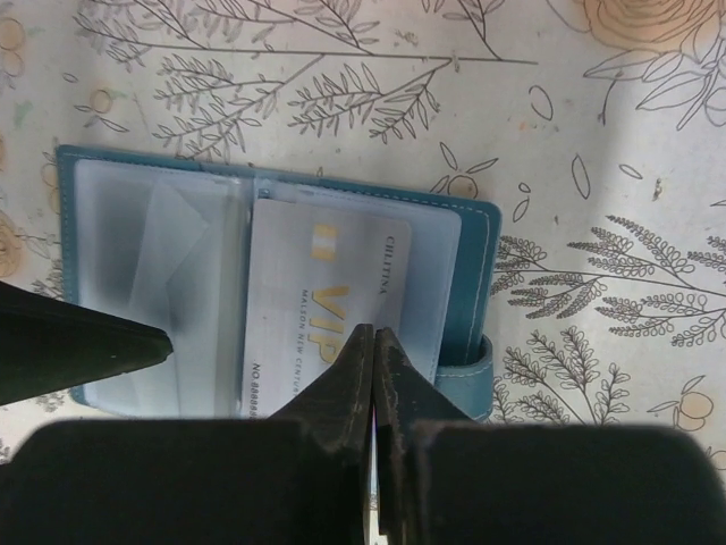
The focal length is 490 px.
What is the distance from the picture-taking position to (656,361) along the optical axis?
0.149m

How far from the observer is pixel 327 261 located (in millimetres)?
157

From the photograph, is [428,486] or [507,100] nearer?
[428,486]

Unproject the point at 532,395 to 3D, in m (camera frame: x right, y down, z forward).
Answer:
(0.056, 0.041, 0.161)

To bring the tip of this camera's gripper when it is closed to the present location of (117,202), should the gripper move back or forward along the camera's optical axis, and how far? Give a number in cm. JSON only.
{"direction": "forward", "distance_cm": 2.4}

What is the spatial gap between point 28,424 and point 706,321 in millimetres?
270

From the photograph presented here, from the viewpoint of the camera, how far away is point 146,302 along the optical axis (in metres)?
0.176

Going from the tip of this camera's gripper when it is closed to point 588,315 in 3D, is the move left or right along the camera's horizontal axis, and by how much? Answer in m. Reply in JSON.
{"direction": "right", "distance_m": 0.067}

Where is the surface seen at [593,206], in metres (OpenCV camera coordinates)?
(0.069, -0.020, 0.144)

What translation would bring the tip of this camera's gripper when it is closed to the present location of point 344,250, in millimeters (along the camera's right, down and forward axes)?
(-10, -27, 6)

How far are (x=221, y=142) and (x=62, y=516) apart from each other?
154 millimetres

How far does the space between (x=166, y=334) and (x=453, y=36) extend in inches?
5.21

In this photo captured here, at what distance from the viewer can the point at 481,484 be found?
3.0 cm

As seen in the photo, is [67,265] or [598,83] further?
[67,265]

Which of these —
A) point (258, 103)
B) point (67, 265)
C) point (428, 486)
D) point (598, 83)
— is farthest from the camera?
point (67, 265)

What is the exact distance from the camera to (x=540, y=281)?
0.500ft

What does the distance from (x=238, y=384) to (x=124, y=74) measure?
0.116 m

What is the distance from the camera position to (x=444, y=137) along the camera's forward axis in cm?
15.1

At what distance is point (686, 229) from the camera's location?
0.456 feet

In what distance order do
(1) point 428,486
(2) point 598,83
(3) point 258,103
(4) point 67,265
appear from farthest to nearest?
(4) point 67,265, (3) point 258,103, (2) point 598,83, (1) point 428,486

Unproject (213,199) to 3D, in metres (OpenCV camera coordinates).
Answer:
(-0.049, -0.024, 0.164)

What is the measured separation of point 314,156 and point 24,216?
12.5cm

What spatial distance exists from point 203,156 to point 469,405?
0.404ft

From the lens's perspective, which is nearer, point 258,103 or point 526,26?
point 526,26

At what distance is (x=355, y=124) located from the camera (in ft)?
0.514

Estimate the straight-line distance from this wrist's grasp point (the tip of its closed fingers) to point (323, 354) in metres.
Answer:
0.023

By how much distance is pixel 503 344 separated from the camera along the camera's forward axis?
0.524ft
